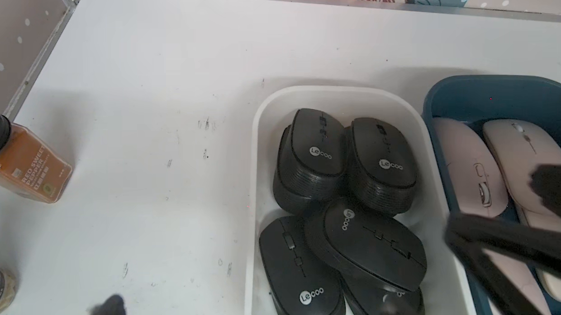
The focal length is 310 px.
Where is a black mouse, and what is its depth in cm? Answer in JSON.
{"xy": [381, 168], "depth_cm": 26.1}
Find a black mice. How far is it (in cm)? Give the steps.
Pixel: (305, 283)
Opposite edges: (271, 288), (334, 271)
Span in the image = √((334 − 271)² + (288 − 271)²) = 65 px
Actual span ≈ 5.5 cm
Depth = focal length × actual span / span in the image = 310 × 5.5 / 65 = 26.2 cm
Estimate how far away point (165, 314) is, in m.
0.273
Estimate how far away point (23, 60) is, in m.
0.455
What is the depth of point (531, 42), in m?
0.419
